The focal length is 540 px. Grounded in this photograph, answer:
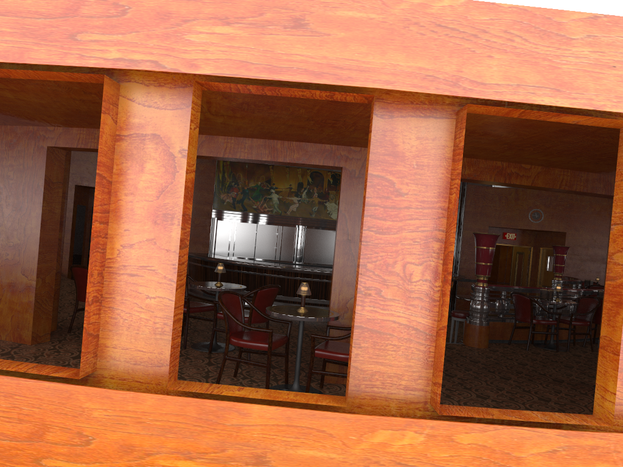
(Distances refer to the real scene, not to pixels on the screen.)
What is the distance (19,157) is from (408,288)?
4747 mm

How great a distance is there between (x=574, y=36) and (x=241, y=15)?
1504 mm

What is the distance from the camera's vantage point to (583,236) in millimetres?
14465

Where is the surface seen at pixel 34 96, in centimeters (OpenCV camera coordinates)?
(-210, -110, 409)

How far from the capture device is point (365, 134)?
4.45m

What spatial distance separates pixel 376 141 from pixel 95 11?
1.43 meters

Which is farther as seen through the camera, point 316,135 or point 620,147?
point 316,135

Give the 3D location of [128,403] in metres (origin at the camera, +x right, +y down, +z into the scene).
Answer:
(-0.83, 0.74, 2.46)

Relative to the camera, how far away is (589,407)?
5.06 m

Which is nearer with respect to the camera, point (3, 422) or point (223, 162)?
point (3, 422)

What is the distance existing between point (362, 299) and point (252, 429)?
0.79m

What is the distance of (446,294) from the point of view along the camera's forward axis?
2.54 metres

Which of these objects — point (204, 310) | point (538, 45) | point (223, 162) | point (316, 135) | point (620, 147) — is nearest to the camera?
point (538, 45)

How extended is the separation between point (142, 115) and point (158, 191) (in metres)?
0.38

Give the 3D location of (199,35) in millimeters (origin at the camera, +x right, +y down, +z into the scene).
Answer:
(-504, -927, 2433)

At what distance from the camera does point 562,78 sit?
7.99 feet

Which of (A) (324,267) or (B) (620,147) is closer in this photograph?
(B) (620,147)

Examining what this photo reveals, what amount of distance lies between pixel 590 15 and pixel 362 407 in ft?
6.91

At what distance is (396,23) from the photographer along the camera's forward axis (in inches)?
94.6

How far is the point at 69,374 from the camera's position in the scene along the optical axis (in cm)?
261

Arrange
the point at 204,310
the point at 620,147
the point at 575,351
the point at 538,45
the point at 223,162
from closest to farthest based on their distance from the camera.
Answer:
the point at 538,45
the point at 620,147
the point at 204,310
the point at 575,351
the point at 223,162

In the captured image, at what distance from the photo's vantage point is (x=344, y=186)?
509cm

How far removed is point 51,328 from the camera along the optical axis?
6257mm
